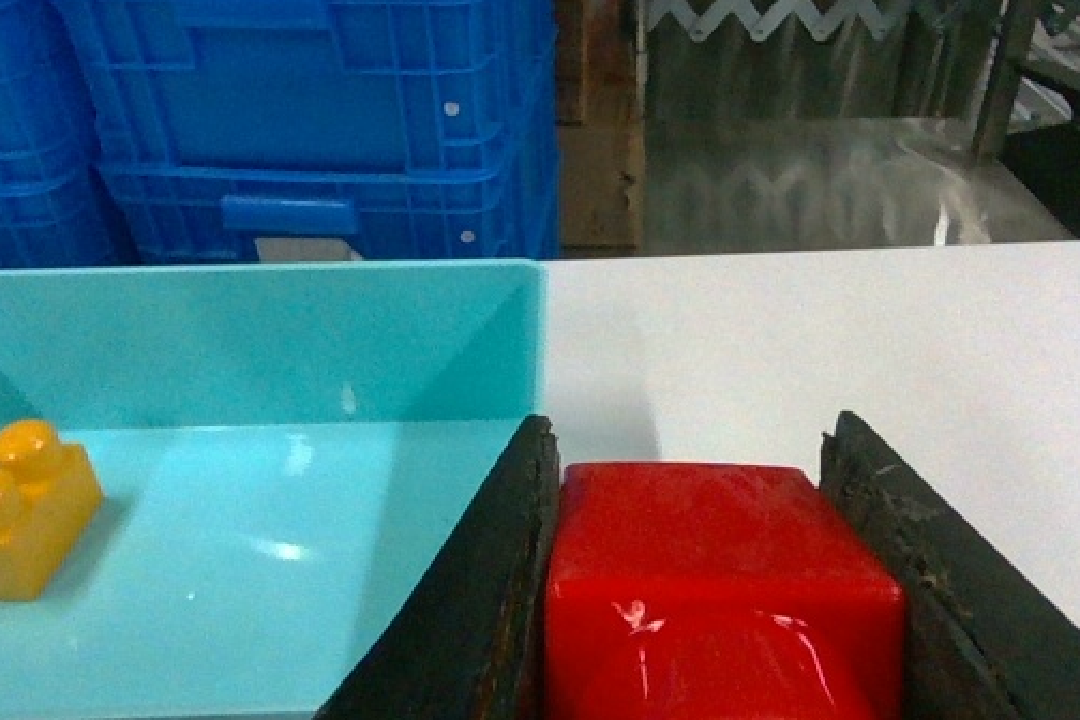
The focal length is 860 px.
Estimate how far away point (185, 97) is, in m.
0.627
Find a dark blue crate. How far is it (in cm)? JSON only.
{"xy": [63, 221], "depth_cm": 64.6}
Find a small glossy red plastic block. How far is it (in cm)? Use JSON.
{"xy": [725, 622], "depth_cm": 7.2}
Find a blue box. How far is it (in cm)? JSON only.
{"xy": [290, 429], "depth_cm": 46.9}
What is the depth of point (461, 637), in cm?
6.8
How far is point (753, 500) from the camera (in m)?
0.086
